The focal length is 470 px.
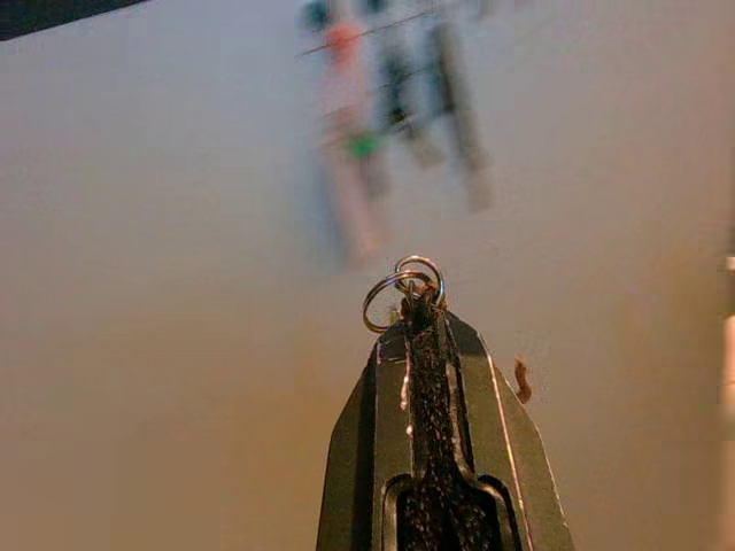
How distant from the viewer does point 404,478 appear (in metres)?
0.068

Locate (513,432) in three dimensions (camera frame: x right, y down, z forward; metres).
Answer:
(0.022, 0.024, 0.071)

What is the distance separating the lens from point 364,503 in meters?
0.066

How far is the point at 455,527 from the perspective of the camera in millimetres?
63

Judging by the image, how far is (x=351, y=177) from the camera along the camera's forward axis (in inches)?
12.32

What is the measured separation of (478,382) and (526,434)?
0.011 meters

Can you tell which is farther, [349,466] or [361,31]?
[361,31]

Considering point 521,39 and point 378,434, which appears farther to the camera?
point 521,39

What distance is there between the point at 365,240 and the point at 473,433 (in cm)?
26.5

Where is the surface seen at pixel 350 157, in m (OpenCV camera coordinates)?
(-0.012, -0.077, 0.309)

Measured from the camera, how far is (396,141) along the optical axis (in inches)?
12.47

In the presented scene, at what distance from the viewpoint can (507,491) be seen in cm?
6.3

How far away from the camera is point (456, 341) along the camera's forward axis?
88 mm

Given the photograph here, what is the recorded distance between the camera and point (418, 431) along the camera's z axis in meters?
0.075

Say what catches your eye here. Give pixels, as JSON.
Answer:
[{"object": "silver key ring", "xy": [401, 293]}]

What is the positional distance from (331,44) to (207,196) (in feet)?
0.396
